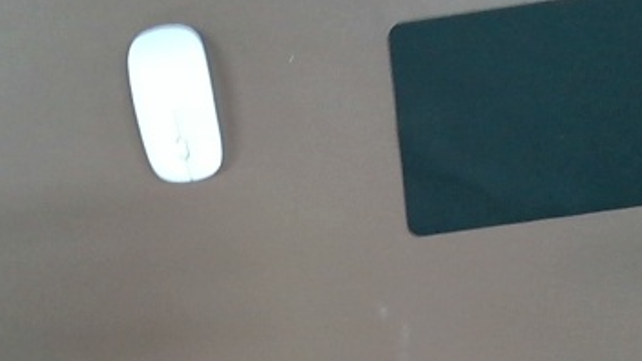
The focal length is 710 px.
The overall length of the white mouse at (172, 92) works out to 114 mm.
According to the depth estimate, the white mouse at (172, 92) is 519 mm from the camera.
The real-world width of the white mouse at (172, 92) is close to 59 mm.
